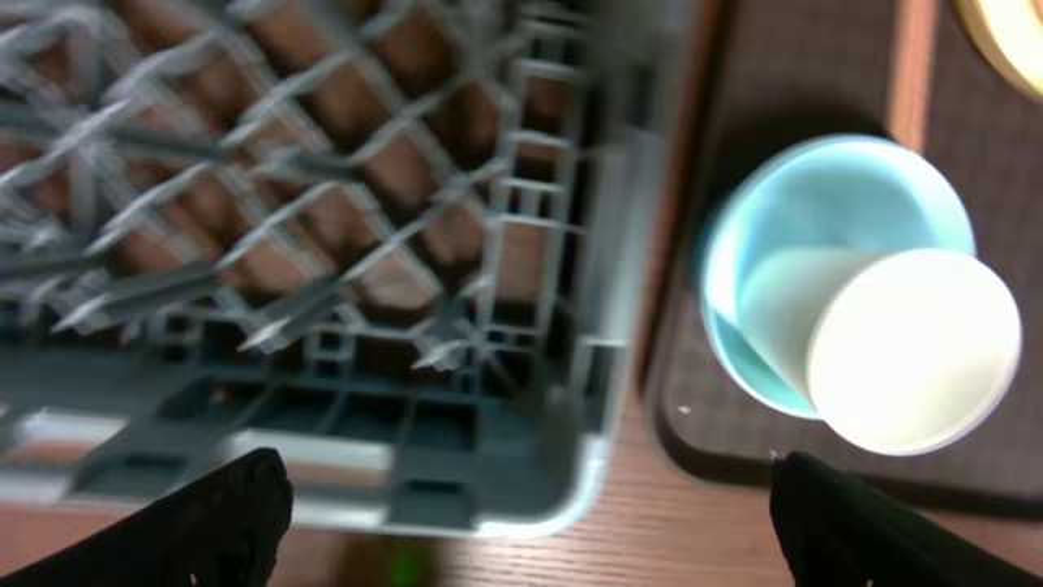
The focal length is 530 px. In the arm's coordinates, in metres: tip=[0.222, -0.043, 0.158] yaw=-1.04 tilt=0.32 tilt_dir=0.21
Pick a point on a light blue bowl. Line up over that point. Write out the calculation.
Light blue bowl: at (849, 193)
Going straight down, the gripper lands at: (487, 316)
Offset right in the picture ≈ 0.165 m
Offset up in the picture ≈ 0.058 m
Picture right, in the arm's axes = (cos(yaw), sin(yaw)) = (cos(-1.04), sin(-1.04)) = (0.506, -0.862)
Picture up, in the arm's axes = (-sin(yaw), cos(yaw)) = (0.862, 0.506)
Move = offset right × picture right + offset up × picture up = 0.165 × (0.506, -0.862) + 0.058 × (0.862, 0.506) = (0.133, -0.113) m
Goal = tip + move = (0.222, -0.043) + (0.133, -0.113) = (0.355, -0.156) m
Length of the move = √(0.133² + (-0.113)²) = 0.175 m
Lined up before the move (within 0.02 m)? 0.175 ≥ 0.02, so no
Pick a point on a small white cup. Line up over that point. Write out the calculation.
Small white cup: at (885, 328)
Going straight down, the gripper lands at: (487, 316)
Offset right in the picture ≈ 0.133 m
Offset up in the picture ≈ 0.010 m (measured parallel to the ground, though from here the point appears below the landing spot)
Picture right, in the arm's axes = (cos(yaw), sin(yaw)) = (cos(-1.04), sin(-1.04)) = (0.506, -0.862)
Picture up, in the arm's axes = (-sin(yaw), cos(yaw)) = (0.862, 0.506)
Move = offset right × picture right + offset up × picture up = 0.133 × (0.506, -0.862) + 0.010 × (0.862, 0.506) = (0.076, -0.110) m
Goal = tip + move = (0.222, -0.043) + (0.076, -0.110) = (0.298, -0.153) m
Length of the move = √(0.076² + (-0.110)²) = 0.134 m
Lined up before the move (within 0.02 m)? 0.134 ≥ 0.02, so no
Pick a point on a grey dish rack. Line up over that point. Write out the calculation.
Grey dish rack: at (432, 410)
Going straight down, the gripper lands at: (487, 316)
Offset right in the picture ≈ -0.025 m
Offset up in the picture ≈ -0.045 m
Picture right, in the arm's axes = (cos(yaw), sin(yaw)) = (cos(-1.04), sin(-1.04)) = (0.506, -0.862)
Picture up, in the arm's axes = (-sin(yaw), cos(yaw)) = (0.862, 0.506)
Move = offset right × picture right + offset up × picture up = -0.025 × (0.506, -0.862) + (-0.045) × (0.862, 0.506) = (-0.051, -0.001) m
Goal = tip + move = (0.222, -0.043) + (-0.051, -0.001) = (0.171, -0.044) m
Length of the move = √((-0.051)² + (-0.001)²) = 0.051 m
Lined up before the move (within 0.02 m)? 0.051 ≥ 0.02, so no
